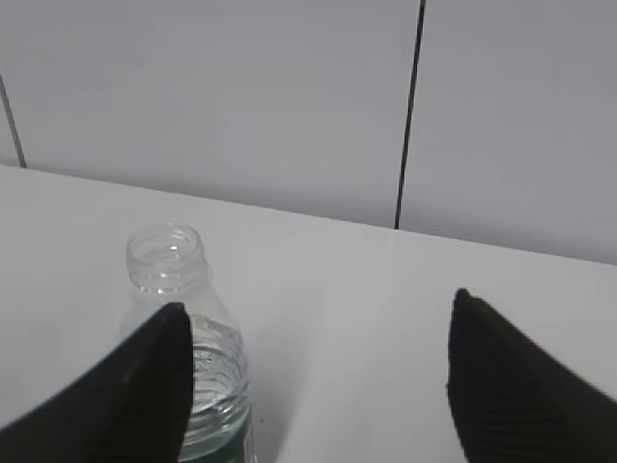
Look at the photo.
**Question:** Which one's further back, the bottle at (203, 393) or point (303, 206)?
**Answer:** Point (303, 206).

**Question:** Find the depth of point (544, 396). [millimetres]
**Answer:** ~80 mm.

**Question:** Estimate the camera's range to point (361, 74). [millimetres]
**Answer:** ~473 mm.

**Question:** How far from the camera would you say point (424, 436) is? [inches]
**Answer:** ~14.1 in.

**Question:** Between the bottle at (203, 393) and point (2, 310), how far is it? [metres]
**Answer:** ~0.269 m.

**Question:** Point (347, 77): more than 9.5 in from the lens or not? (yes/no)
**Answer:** Yes.

